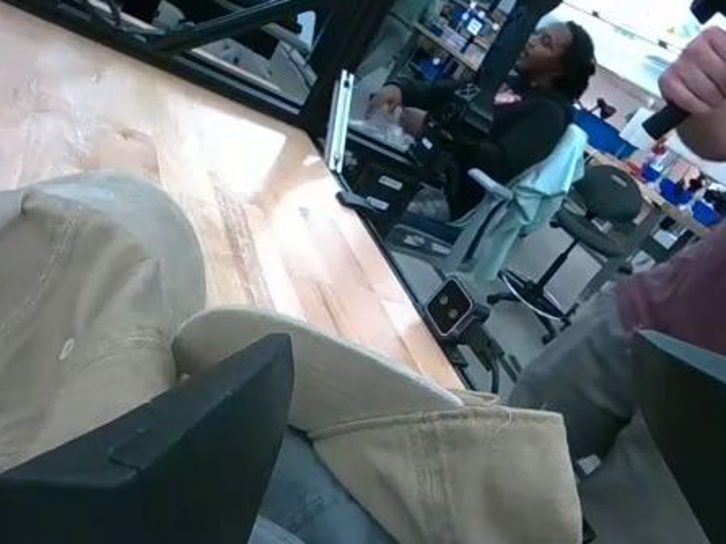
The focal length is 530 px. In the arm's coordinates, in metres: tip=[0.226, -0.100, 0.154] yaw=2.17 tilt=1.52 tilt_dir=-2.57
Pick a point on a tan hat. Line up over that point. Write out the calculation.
Tan hat: pixel (28, 333)
Where the gripper would land: below the picture
Offset right in the picture: about -0.112 m
Offset up in the picture: about 0.090 m
Picture right, in the arm's axes = (cos(yaw), sin(yaw)) = (cos(2.17), sin(2.17)) = (-0.564, 0.826)
Picture up, in the arm's axes = (-sin(yaw), cos(yaw)) = (-0.826, -0.564)
Move = offset right * picture right + offset up * picture up = -0.112 * (-0.564, 0.826) + 0.090 * (-0.826, -0.564) = (-0.011, -0.143) m
Target = tip + move = (0.226, -0.100) + (-0.011, -0.143) = (0.215, -0.243) m
Distance to move = sqrt((-0.011)^2 + (-0.143)^2) = 0.143 m
Already lined up (within 0.02 m)? 0.143 >= 0.02, so no
